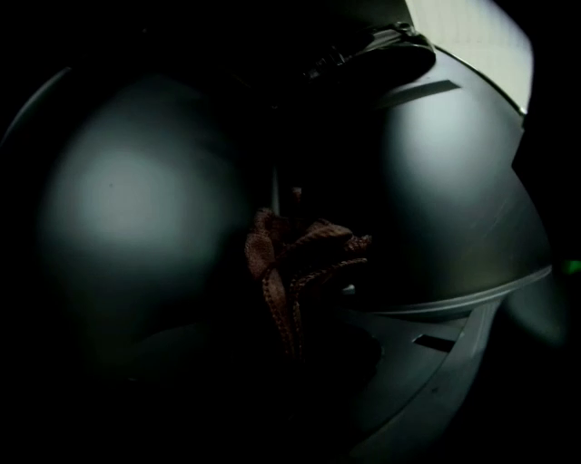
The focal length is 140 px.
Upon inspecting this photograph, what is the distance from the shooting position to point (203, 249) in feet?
0.435

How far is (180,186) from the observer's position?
0.122m

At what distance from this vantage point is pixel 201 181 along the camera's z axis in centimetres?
13.6

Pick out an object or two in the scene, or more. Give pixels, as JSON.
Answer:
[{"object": "fridge", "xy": [137, 198]}, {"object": "cloth", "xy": [294, 258]}]

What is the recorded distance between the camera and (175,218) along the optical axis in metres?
0.118
